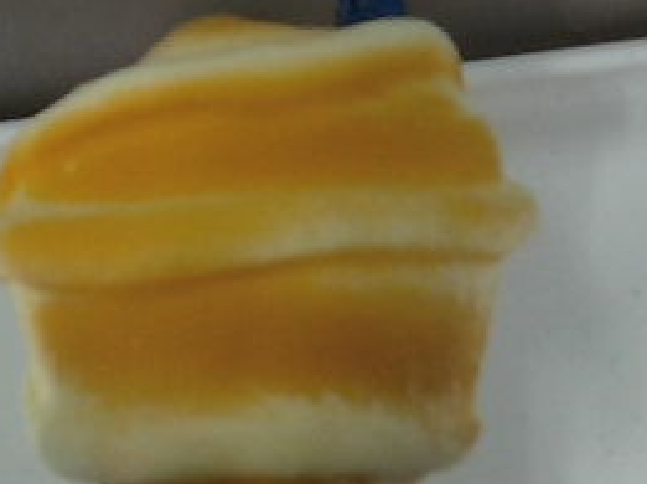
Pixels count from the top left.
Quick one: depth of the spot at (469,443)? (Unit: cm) 13.4 cm.
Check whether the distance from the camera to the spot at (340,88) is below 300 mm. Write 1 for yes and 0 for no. 1
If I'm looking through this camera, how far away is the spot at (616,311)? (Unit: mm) 175 mm.
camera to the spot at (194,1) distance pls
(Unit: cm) 16.1 cm.
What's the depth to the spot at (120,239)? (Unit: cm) 12.3 cm.
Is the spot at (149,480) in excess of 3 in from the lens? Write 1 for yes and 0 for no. 1
